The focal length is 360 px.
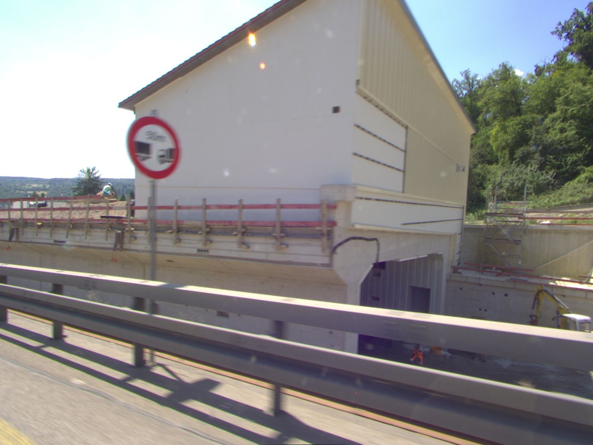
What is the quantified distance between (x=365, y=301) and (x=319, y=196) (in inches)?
769

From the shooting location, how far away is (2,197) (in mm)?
21779

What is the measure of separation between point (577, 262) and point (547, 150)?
37159 millimetres

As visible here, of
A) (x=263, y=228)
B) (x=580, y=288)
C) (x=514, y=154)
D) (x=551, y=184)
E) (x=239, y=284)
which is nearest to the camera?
(x=263, y=228)

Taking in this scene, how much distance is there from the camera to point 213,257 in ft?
42.1

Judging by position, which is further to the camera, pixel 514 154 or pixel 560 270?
pixel 514 154

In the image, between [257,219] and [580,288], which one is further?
[580,288]

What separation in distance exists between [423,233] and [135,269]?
45.9ft

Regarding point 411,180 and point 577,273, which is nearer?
point 411,180

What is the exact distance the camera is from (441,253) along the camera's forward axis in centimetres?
2427

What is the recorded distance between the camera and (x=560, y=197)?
4743cm

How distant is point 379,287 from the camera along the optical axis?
28190mm

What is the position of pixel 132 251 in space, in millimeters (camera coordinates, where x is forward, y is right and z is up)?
(15270, -6799, -1169)

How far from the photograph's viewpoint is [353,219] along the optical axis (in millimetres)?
10865

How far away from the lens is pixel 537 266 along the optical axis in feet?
91.3

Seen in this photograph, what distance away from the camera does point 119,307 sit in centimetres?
1782

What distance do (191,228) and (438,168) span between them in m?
14.1

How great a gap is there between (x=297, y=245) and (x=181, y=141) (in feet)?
21.4

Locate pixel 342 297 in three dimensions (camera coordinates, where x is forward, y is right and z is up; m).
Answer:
(11.31, 1.45, -2.26)

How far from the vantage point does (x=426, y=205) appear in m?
18.7

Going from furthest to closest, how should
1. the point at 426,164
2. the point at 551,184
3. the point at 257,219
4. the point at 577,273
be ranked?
the point at 551,184 → the point at 577,273 → the point at 426,164 → the point at 257,219

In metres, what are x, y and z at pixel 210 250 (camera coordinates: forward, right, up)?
(12.86, -3.01, -0.93)

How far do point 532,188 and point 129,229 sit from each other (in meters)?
54.3
